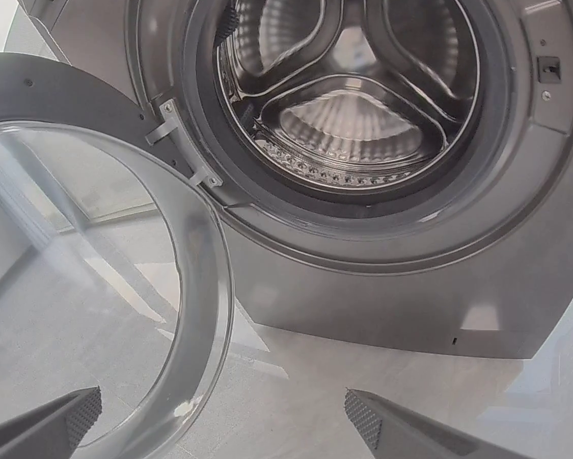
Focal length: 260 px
Camera distance of the surface at (250, 454), in centimeters? Return JSON.
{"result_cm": 39.3}
More than 17 cm between the camera and the surface at (165, 55)? Return JSON.
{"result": true}
farther from camera: the surface at (388, 40) than the surface at (138, 76)? Return JSON.
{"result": true}
The surface at (210, 94) closer than 37 cm to the lens? Return JSON.
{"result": true}
Tell me how far into the scene the surface at (455, 322) sits, measured from the camera. Give it in centimeters. Return JSON.
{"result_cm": 36.8}
does the surface at (235, 435) exceed 19 cm in distance from the camera
Return JSON.
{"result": true}
